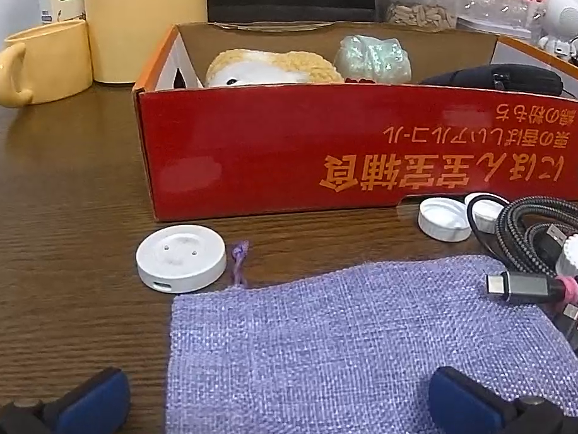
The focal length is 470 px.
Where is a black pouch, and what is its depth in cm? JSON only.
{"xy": [498, 78], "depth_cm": 28.7}
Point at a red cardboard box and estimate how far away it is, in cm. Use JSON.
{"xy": [346, 153], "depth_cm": 22.9}
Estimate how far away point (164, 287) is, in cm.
19.7
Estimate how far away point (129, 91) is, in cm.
45.0
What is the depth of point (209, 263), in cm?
20.2
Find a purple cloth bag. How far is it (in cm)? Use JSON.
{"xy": [334, 376], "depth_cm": 15.3}
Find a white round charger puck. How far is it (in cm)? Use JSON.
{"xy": [180, 258], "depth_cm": 20.5}
